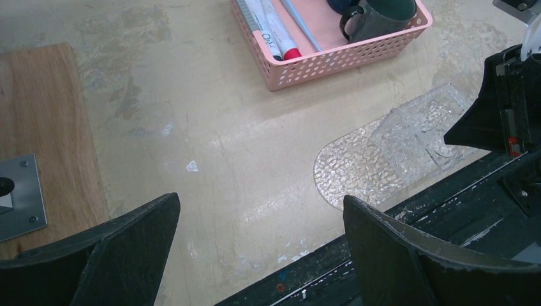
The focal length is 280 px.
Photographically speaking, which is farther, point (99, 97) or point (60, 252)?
point (99, 97)

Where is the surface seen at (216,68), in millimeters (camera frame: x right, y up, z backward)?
(-95, 142, -455)

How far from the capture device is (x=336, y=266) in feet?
1.24

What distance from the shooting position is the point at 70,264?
68 millimetres

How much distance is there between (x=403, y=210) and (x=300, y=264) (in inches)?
7.07

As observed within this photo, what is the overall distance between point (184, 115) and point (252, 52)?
0.521 feet

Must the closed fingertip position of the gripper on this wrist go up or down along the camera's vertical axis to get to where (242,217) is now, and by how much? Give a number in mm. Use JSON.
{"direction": "down", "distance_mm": 63}

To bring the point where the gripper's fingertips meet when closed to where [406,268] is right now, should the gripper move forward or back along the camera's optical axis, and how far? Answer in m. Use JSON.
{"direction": "back", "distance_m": 0.069}

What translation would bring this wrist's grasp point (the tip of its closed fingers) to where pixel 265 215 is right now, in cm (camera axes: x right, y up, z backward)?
(-0.5, -6.1, -23.9)

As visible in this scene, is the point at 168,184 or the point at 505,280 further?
the point at 168,184

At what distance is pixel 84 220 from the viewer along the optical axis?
0.34m

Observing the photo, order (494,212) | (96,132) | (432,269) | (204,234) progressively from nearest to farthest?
(432,269), (204,234), (96,132), (494,212)

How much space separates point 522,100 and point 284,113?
0.944ft

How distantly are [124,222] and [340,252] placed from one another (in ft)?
1.12

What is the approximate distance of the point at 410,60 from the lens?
20.46 inches

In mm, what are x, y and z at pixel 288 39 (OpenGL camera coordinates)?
(23, 191, -455)

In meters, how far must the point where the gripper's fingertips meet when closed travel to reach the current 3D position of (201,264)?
0.25

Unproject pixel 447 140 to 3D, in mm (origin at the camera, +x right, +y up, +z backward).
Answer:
(218, 17, -343)

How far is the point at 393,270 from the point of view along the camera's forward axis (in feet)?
0.28

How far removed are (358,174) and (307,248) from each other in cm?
13.8

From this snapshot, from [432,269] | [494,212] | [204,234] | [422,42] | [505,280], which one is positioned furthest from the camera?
[422,42]

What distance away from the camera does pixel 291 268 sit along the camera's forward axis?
37.0 centimetres

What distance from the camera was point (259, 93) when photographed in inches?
17.73

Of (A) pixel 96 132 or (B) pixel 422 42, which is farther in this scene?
(B) pixel 422 42

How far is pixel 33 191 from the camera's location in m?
0.34

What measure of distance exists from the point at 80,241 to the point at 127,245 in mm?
15

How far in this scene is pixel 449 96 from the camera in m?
0.50
